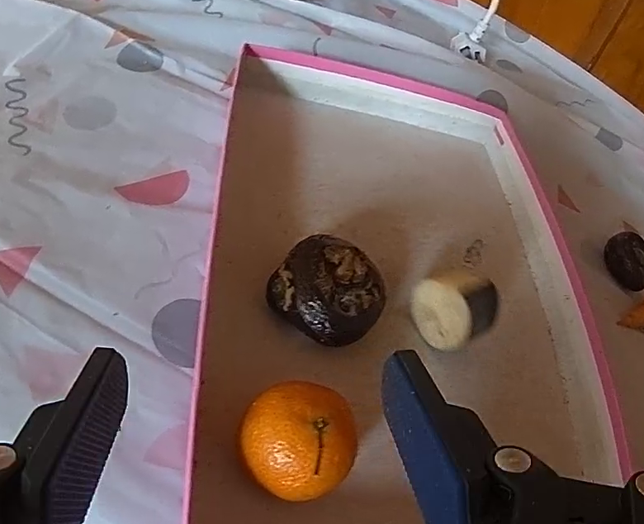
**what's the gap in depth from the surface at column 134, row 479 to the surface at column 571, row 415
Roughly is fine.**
7 centimetres

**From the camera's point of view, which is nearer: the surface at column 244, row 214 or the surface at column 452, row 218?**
the surface at column 244, row 214

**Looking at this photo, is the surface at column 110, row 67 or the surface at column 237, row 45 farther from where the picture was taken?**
the surface at column 237, row 45

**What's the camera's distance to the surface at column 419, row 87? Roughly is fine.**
32 centimetres

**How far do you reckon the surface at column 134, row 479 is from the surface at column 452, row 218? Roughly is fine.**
22 centimetres

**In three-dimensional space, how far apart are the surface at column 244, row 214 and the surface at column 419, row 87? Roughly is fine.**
16 centimetres

